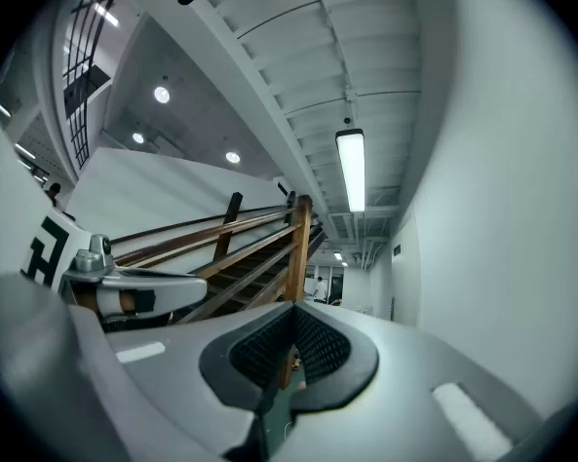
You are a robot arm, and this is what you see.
Give me the range from the camera to the spot at pixel <234, 244>. In cm, please. 249
In this picture, how far from the camera is the spot at pixel <192, 220>? In cm, please. 188
Tell me the depth offset from the spot at pixel <373, 155> to the spot at pixel <365, 218>. In cm, please. 80
distance from camera to the spot at pixel <297, 215>? In cm, please. 175
Distance of the spot at pixel <289, 221> from the lens? In cm, please. 429
What depth does the camera see the spot at pixel <287, 166> at? In cm, please. 138
Let me check the distance from the spot at pixel <373, 155> to the spot at pixel <365, 218>. In cm, please. 104
